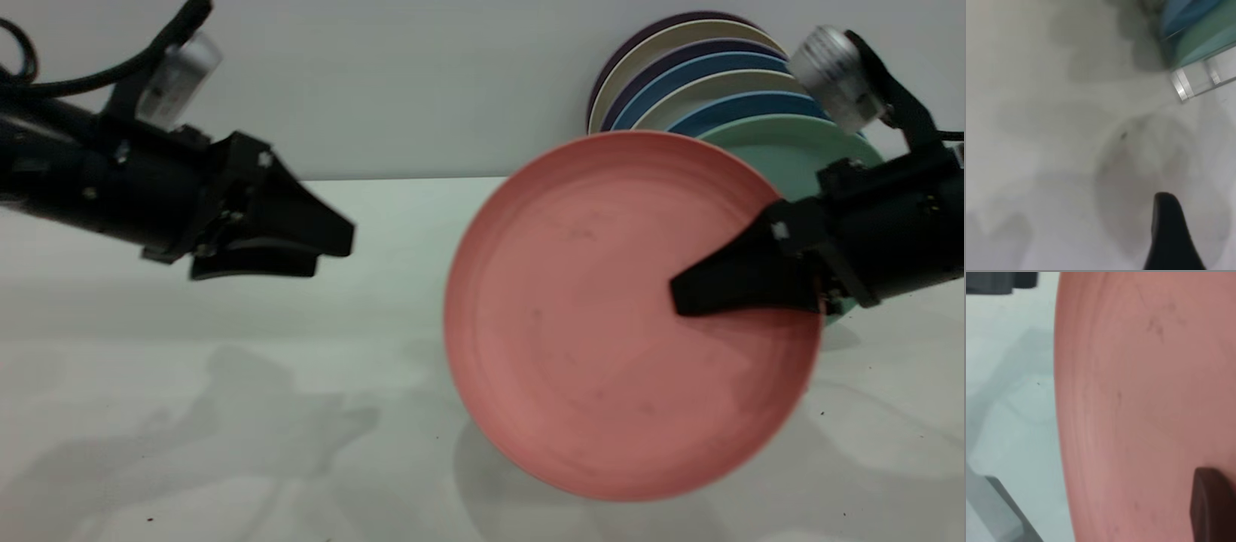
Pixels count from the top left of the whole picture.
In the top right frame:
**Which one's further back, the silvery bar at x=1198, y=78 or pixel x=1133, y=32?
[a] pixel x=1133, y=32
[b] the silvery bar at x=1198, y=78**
b

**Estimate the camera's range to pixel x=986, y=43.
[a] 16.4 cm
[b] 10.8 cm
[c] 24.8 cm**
c

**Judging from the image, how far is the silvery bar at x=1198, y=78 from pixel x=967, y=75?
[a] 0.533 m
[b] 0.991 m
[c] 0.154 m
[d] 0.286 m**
d

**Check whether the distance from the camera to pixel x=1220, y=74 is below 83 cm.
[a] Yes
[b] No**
a

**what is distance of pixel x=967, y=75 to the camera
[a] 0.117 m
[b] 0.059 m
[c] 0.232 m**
c

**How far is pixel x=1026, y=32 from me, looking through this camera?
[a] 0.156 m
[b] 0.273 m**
b

